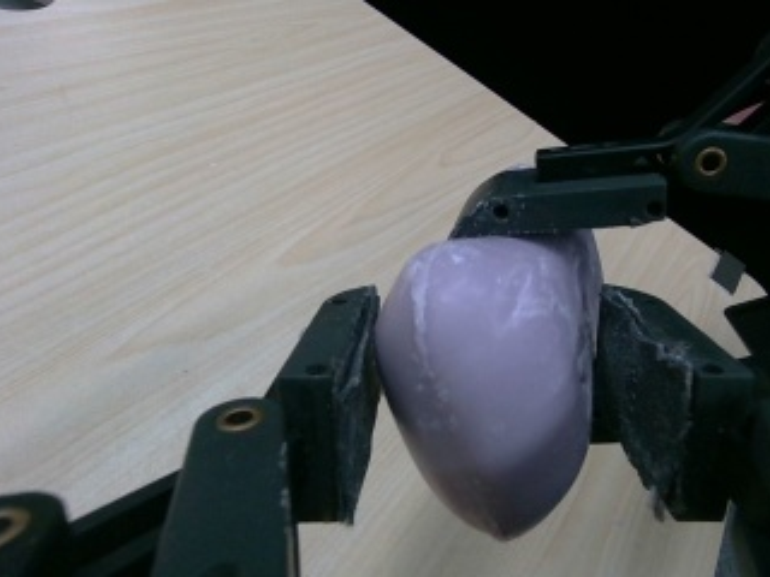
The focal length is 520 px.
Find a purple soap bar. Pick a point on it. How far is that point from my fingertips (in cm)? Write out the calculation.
Where the fingertips would meet: at (492, 323), depth ≈ 11.4 cm
Purple soap bar: at (487, 316), depth ≈ 8.5 cm
Forward = object depth - fingertip depth = 8.5 - 11.4 = -2.9 cm
Right of the fingertips ≈ -0.3 cm
Down from the fingertips ≈ -0.3 cm
Distance = √(forward² + right² + down²) = √((-2.9)² + (-0.3)² + (-0.3)²) = 2.9 cm
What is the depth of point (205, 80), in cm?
33.7
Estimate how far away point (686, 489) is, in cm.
7.3
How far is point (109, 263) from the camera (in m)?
0.236
